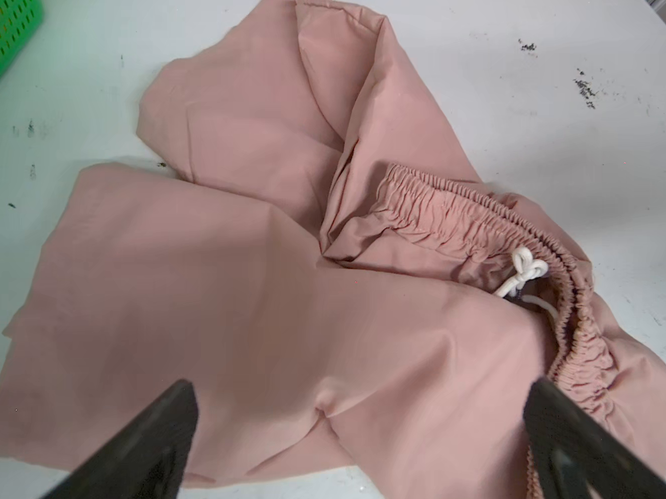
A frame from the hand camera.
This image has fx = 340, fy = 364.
Operator: Which way, right or left, should a helper shove the white drawstring @ x=529, y=269, as seen by the camera, so the gap between it and the gripper grows?
Robot: Right.
Operator: Suppose the white drawstring @ x=529, y=269 gets nudged to the right in the picture; would it end up more centred?
Robot: No.
